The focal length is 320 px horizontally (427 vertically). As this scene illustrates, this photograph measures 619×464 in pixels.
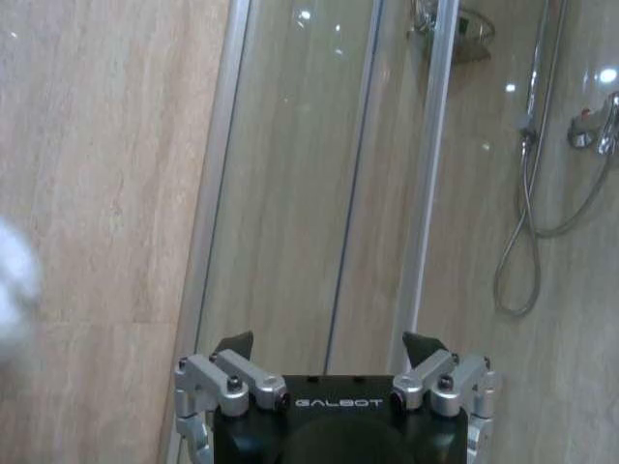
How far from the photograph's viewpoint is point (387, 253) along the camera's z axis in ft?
1.30

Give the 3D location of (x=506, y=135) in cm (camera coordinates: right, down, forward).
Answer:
(64.3, -25.6, 104.8)

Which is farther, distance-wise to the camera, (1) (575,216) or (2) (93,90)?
(1) (575,216)

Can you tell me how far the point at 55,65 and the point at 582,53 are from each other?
1.32m

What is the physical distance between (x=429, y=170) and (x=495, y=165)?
32.86 inches

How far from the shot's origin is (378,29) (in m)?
0.43

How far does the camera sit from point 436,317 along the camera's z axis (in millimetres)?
1123

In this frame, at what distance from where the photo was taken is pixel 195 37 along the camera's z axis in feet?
2.10

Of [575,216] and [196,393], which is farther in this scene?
[575,216]

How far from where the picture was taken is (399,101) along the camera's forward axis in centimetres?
41.1

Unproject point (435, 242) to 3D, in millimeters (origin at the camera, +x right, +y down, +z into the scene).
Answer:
(452, 12, 1166)

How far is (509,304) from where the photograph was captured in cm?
97.8

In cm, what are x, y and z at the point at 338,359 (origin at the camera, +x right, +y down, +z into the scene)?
(3.3, 11.9, 41.0)

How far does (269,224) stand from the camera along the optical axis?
0.55m

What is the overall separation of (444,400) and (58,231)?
62.8 cm

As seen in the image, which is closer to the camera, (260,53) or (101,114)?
(101,114)

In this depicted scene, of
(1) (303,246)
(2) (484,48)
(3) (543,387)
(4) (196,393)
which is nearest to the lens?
(4) (196,393)

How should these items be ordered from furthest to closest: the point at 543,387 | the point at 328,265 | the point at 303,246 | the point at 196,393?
the point at 543,387 → the point at 303,246 → the point at 328,265 → the point at 196,393

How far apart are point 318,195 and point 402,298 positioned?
170 millimetres

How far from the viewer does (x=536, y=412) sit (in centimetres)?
89.9

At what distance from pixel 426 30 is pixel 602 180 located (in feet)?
2.63

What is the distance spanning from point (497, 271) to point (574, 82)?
1.576 ft

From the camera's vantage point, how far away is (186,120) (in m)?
0.64
